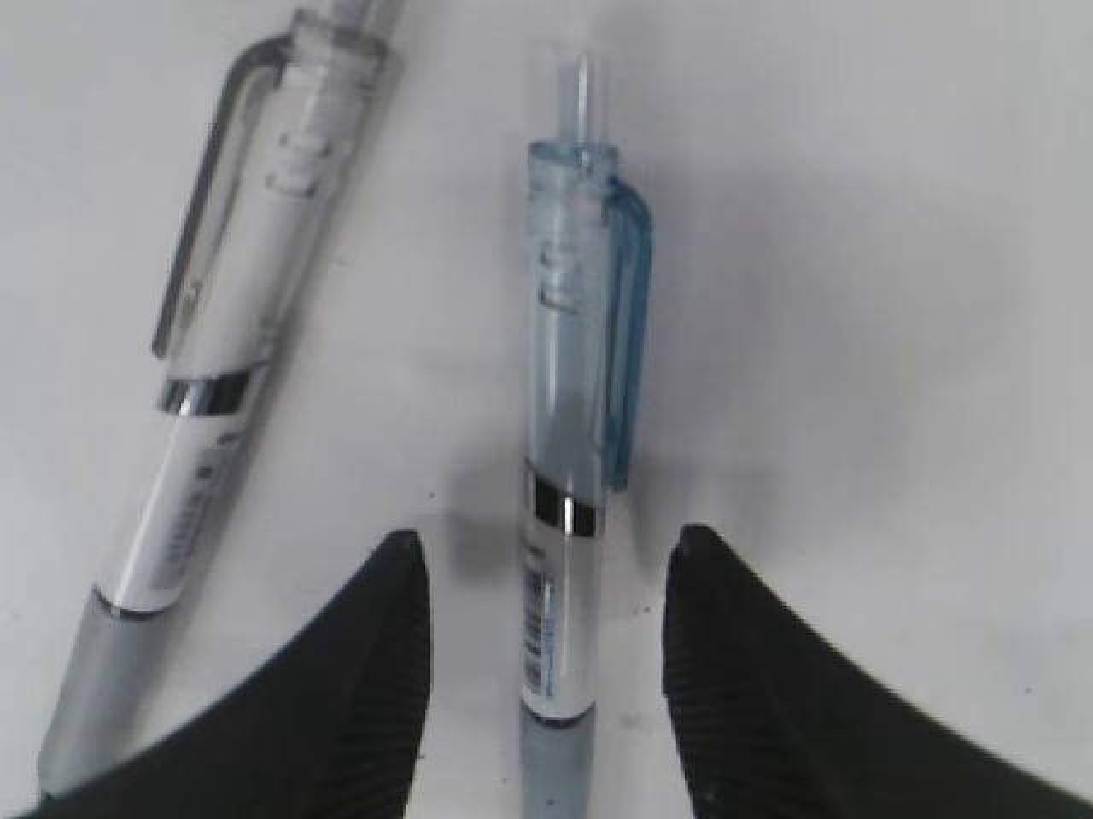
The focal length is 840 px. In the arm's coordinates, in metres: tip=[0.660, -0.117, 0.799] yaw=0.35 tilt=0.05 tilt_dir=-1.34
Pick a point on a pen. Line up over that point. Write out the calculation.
Pen: pixel (590, 226)
Spot straight below the gripper: (541, 552)
Gap right in the image ≈ 0.006 m
Gap up in the image ≈ 0.048 m
Image right, in the arm's axes = (cos(yaw), sin(yaw)) = (cos(0.35), sin(0.35)) = (0.939, 0.343)
Image up, in the arm's axes = (-sin(yaw), cos(yaw)) = (-0.343, 0.939)
Move = gap right × image right + gap up × image up = 0.006 × (0.939, 0.343) + 0.048 × (-0.343, 0.939) = (-0.011, 0.047) m
New position = tip + move = (0.660, -0.117) + (-0.011, 0.047) = (0.649, -0.070) m
Length of the move = √((-0.011)² + 0.047²) = 0.048 m
Lined up already (within 0.02 m)? 0.048 ≥ 0.02, so no
